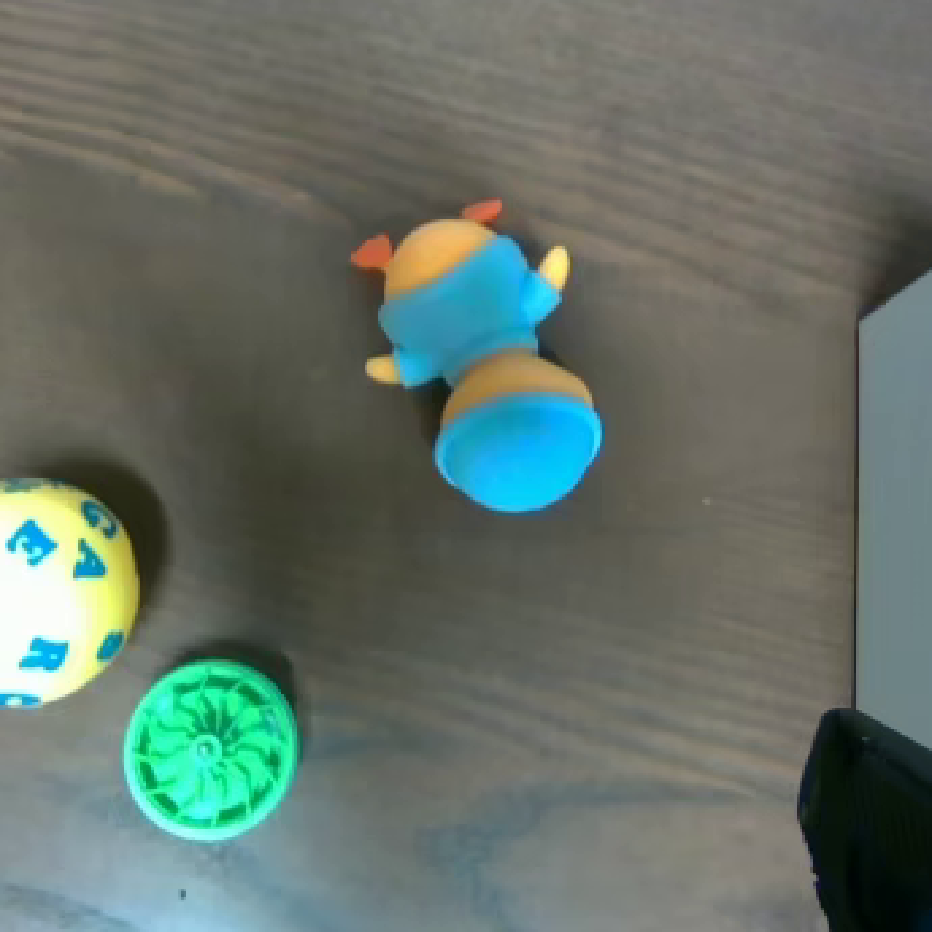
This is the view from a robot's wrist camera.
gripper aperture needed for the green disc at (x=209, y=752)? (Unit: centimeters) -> 5.0 cm
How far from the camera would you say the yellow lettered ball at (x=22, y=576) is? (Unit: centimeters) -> 23.5 cm
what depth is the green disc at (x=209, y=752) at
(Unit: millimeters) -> 258 mm
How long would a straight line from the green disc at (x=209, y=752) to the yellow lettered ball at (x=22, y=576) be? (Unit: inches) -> 3.0 in
